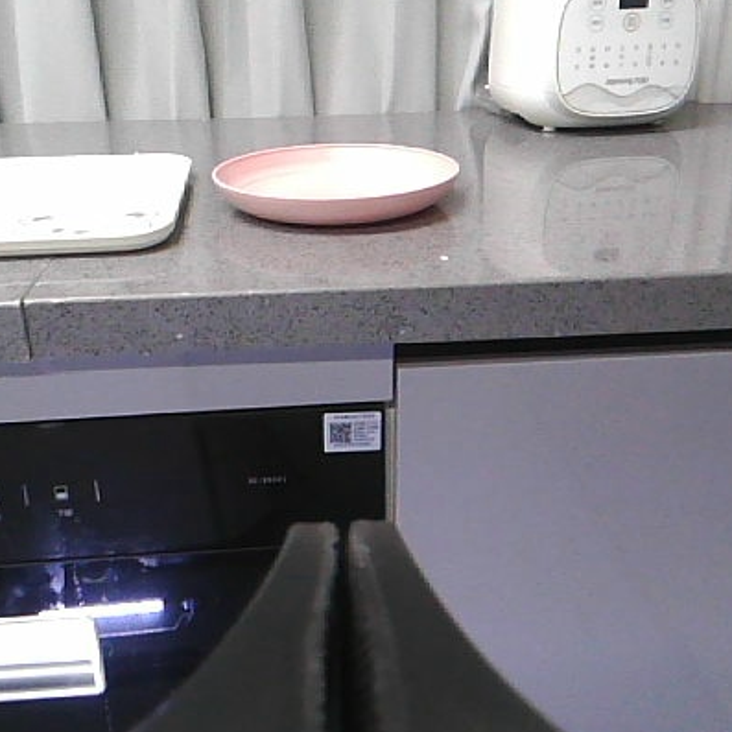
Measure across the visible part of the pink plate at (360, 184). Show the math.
Real size: about 19.1 cm
Opposite edges: (216, 184), (452, 184)
Size in the image = 452 - 216 = 236 px
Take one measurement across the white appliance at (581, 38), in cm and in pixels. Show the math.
Real size: about 21.9 cm
Opposite edges: (491, 38), (697, 38)
Size in the image = 697 - 491 = 206 px
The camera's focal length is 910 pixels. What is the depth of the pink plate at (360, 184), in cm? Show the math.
Distance from the camera = focal length * real size / size in the image = 910 * 19.1 / 236 = 73.6 cm
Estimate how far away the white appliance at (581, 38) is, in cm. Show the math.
Distance from the camera = focal length * real size / size in the image = 910 * 21.9 / 206 = 96.7 cm
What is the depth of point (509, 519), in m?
0.655
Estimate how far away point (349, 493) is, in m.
0.639
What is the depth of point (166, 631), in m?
0.678
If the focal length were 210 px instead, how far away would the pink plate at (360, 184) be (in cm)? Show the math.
Distance from the camera = focal length * real size / size in the image = 210 * 19.1 / 236 = 17.0 cm
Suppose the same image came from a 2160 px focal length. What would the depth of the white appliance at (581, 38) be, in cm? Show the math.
Distance from the camera = focal length * real size / size in the image = 2160 * 21.9 / 206 = 229.6 cm
